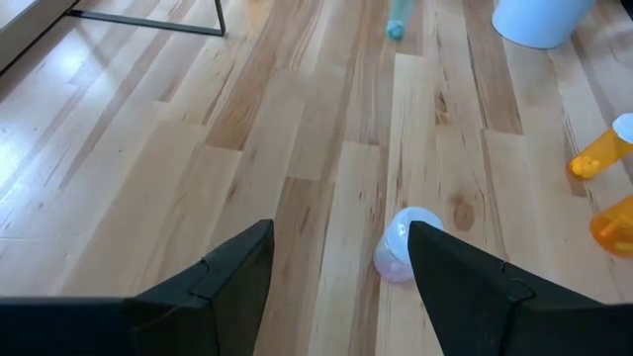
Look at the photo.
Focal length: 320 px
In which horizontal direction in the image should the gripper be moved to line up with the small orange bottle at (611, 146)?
Right.

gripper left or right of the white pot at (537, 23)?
Left.

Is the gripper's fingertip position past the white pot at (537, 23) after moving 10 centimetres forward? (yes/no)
No.

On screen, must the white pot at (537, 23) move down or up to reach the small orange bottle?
Down.

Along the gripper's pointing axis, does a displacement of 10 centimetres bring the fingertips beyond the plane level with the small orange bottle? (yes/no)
No.

